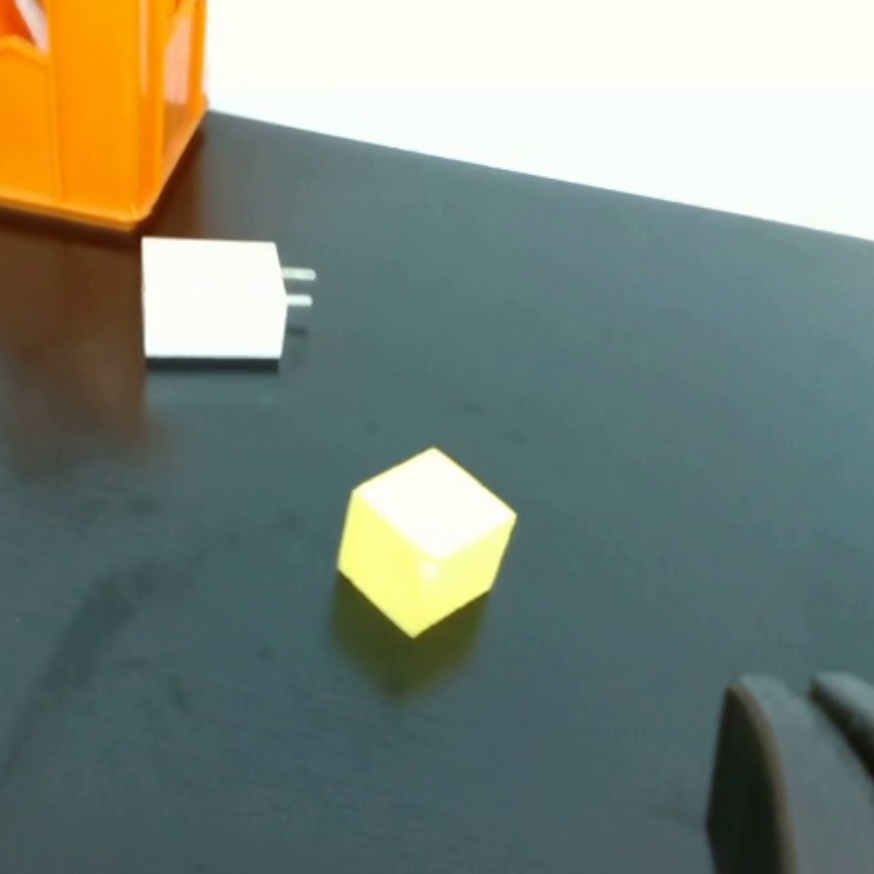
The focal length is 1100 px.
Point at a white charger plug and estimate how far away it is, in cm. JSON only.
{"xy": [215, 301], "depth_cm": 41.0}
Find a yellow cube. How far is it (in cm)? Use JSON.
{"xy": [423, 539], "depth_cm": 32.4}
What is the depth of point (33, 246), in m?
0.452
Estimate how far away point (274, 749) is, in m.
0.300
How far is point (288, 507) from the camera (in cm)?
36.9
